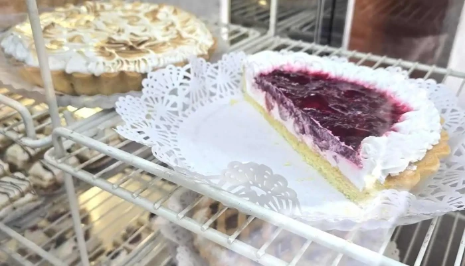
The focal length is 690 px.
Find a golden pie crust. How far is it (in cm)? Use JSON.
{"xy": [91, 79], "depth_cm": 78.0}
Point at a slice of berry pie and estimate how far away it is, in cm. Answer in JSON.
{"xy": [349, 119], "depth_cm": 73.0}
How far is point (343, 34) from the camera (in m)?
1.036
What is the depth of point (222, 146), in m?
0.733
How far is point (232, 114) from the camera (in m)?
0.810
